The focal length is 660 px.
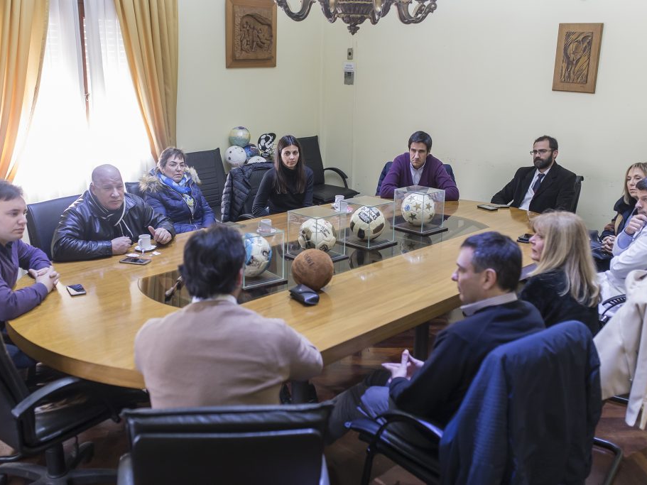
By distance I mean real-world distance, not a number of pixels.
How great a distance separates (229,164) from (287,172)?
1.69 meters

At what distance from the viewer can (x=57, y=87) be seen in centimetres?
512

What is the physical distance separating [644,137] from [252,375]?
4.36m

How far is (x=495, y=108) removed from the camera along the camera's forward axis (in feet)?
19.3

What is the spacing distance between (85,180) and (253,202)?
5.06ft

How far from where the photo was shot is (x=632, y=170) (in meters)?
4.48

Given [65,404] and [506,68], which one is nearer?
[65,404]

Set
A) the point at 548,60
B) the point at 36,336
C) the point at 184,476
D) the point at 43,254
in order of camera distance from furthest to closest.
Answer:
the point at 548,60 > the point at 43,254 > the point at 36,336 > the point at 184,476

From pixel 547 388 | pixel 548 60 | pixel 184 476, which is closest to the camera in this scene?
pixel 184 476

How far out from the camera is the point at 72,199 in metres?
3.83

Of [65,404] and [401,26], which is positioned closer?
[65,404]

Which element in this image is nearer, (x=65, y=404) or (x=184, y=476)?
(x=184, y=476)

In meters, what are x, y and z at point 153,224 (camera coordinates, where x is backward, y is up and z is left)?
(-3.81, 0.11, 0.99)

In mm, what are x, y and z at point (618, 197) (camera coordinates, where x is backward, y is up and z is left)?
(-5304, 359, -2370)

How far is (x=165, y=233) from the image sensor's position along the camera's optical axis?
3606 mm

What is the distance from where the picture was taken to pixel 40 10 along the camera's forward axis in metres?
4.80

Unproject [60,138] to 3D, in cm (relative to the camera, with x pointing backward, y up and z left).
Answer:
(-520, 83, 210)

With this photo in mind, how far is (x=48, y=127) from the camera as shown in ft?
16.8

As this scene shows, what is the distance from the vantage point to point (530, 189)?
5.38m

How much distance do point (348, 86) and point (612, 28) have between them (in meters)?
2.71

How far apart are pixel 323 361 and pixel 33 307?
1252 mm

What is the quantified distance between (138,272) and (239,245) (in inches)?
52.8

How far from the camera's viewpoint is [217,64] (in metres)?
6.17
